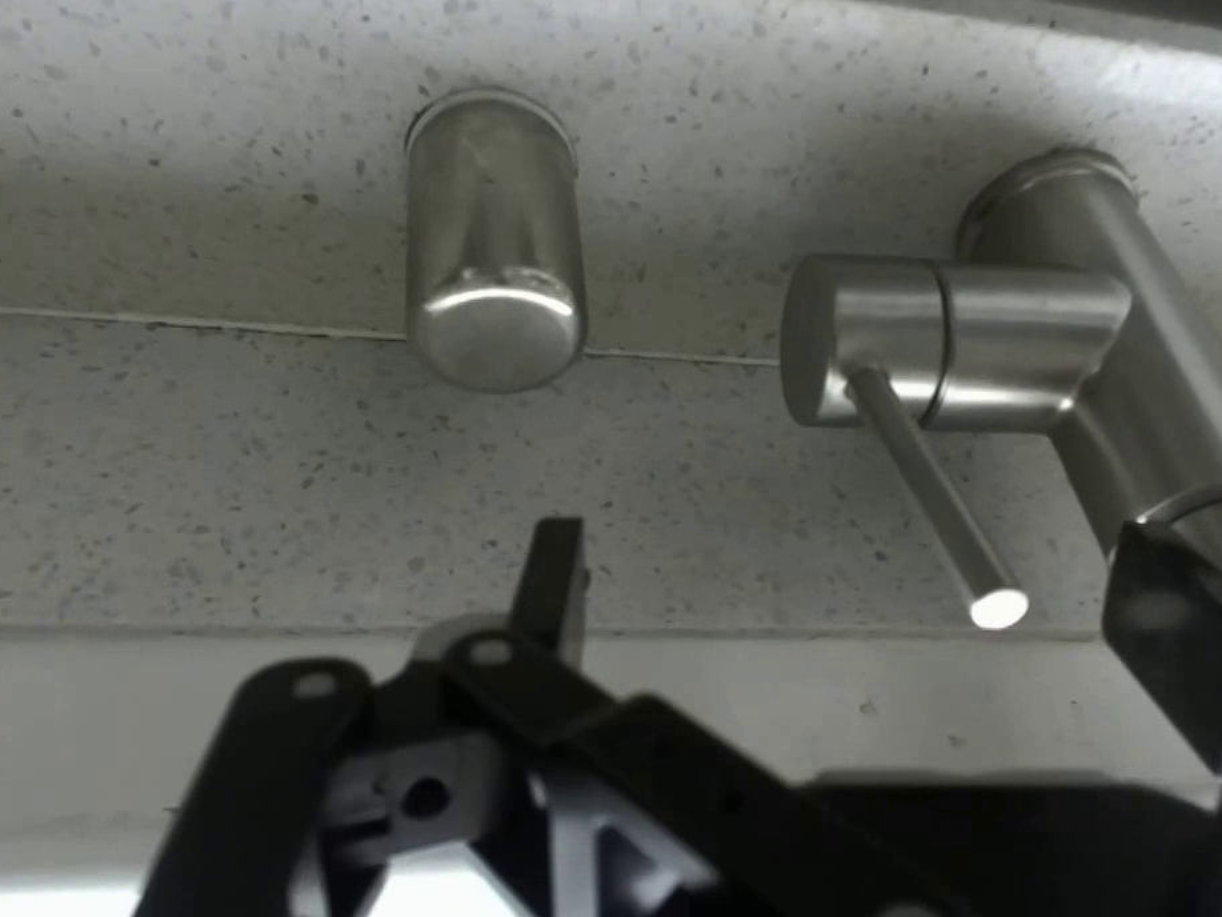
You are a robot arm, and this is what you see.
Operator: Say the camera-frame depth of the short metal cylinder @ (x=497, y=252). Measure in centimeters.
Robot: 21.9cm
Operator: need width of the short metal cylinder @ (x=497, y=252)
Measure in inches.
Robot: 1.6in
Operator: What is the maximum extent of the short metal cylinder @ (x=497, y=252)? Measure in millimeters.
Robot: 79mm
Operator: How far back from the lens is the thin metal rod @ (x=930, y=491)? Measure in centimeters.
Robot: 19.6cm
